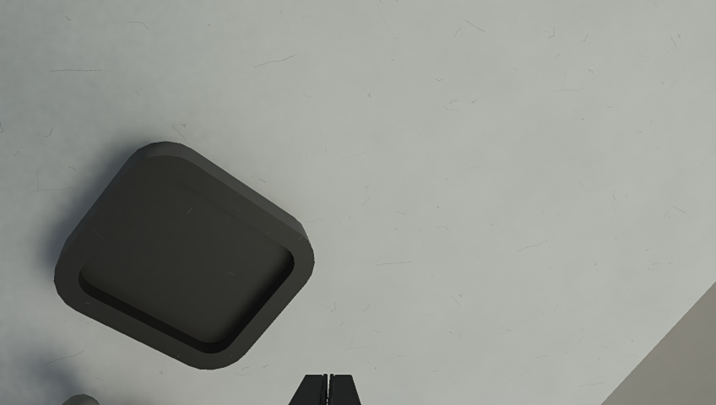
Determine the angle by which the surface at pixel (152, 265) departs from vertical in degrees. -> 90
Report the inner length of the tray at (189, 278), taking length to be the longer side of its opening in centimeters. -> 7.0
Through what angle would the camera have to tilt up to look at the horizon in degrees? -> 62
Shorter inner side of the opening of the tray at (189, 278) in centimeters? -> 6.0
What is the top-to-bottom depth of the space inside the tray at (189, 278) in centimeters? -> 0.8
